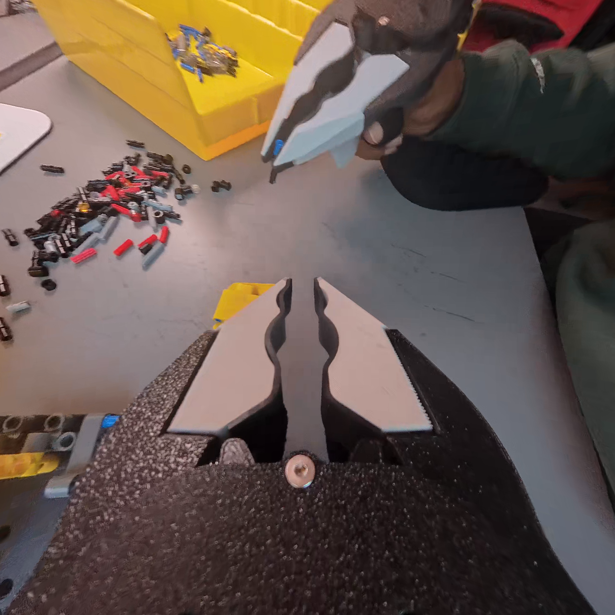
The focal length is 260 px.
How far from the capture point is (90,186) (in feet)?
0.720

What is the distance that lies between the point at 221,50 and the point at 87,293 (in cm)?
39.5

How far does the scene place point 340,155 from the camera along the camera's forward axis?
7.88 inches

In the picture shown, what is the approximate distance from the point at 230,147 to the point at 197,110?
6.0 cm

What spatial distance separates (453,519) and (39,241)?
283 mm

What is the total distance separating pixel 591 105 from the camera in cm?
22.8

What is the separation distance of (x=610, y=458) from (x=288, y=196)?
28.7 centimetres

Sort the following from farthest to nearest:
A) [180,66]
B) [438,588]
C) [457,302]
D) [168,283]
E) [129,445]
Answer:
[180,66]
[457,302]
[168,283]
[129,445]
[438,588]

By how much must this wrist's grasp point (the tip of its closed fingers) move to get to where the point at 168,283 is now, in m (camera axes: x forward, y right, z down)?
(0.040, -0.103, -0.004)

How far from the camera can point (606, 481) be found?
0.160 metres

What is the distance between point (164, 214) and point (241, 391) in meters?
0.205

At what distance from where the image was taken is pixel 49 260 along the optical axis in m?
0.186

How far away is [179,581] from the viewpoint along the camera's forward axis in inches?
1.54

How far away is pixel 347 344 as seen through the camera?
0.090 metres

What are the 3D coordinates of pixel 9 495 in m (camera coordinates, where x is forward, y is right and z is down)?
(0.117, -0.135, 0.085)

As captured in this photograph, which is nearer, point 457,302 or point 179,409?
point 179,409

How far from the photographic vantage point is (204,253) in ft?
0.684

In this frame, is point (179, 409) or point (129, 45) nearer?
point (179, 409)

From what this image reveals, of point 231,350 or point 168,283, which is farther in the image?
point 168,283

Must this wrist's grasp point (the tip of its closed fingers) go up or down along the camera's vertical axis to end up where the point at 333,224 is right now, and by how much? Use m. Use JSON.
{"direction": "up", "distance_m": 0.063}

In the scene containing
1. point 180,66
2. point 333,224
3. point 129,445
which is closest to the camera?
point 129,445

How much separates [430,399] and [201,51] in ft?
1.631

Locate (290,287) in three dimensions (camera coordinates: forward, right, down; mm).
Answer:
(140, -9, -11)

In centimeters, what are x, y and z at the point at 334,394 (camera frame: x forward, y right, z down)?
(7.2, 0.8, 2.5)

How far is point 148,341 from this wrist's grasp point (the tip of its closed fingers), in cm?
11.2

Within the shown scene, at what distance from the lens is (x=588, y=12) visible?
64.8 centimetres

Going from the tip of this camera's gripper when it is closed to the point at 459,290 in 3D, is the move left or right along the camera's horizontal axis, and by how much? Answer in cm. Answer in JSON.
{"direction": "right", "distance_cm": 12.9}
